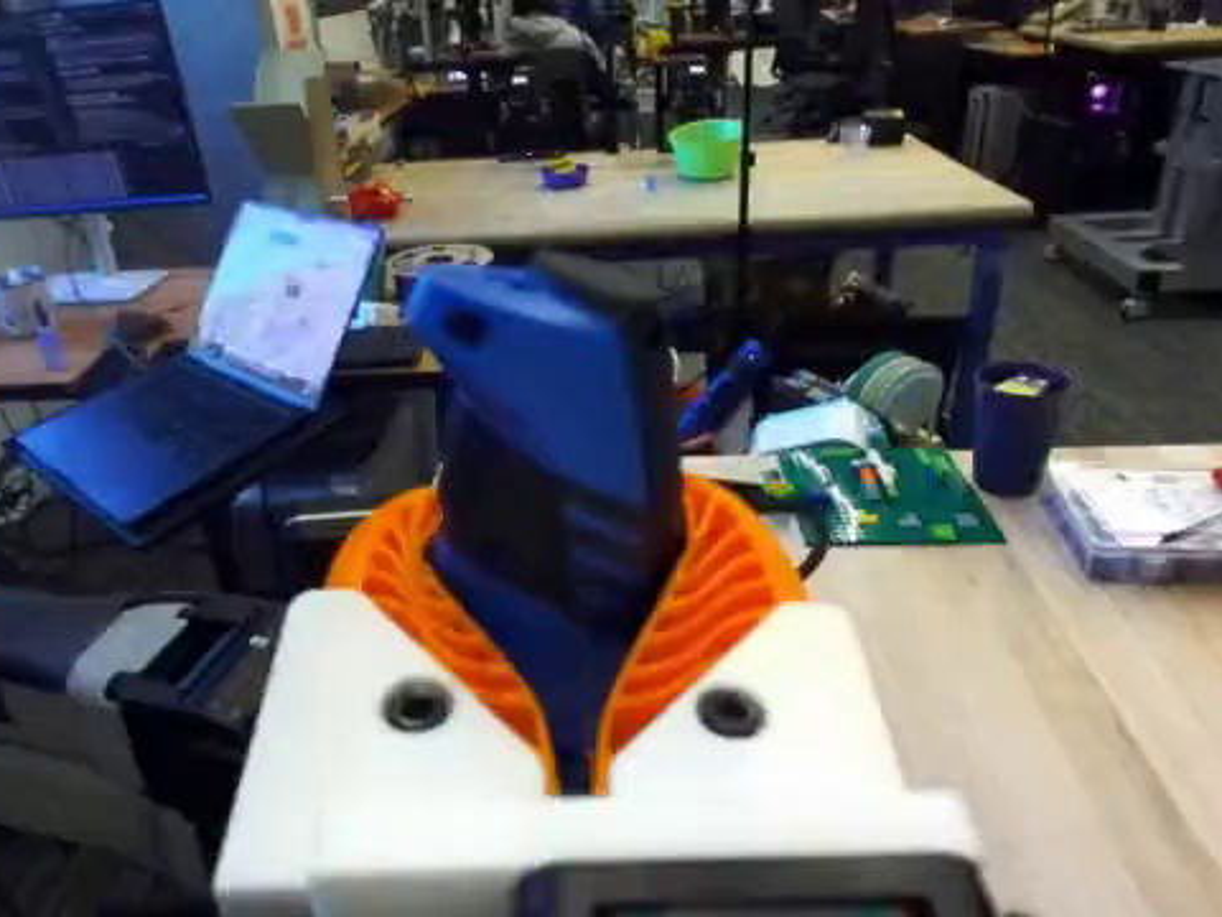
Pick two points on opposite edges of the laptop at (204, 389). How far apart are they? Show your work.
True span ≈ 41.9 cm
Endpoints: (90, 508), (365, 225)
Apparent span = √((365 − 90)² + (508 − 225)²) = 395 px
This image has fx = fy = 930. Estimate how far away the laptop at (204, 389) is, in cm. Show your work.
Depth = focal length × true span ÷ apparent span = 930 × 41.9 ÷ 395 = 98.7 cm
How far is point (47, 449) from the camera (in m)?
1.035
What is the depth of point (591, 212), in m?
2.307
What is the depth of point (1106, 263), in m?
3.562
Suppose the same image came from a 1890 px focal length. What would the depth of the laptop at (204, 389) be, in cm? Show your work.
Depth = focal length × true span ÷ apparent span = 1890 × 41.9 ÷ 395 = 200.5 cm
